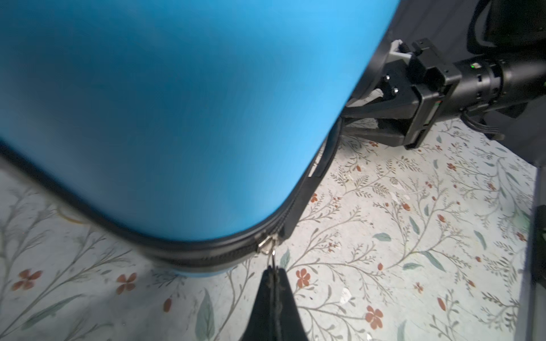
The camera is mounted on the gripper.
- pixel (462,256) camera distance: 246 mm
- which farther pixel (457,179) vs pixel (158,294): pixel (457,179)
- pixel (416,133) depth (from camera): 226 mm
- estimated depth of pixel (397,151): 344 mm
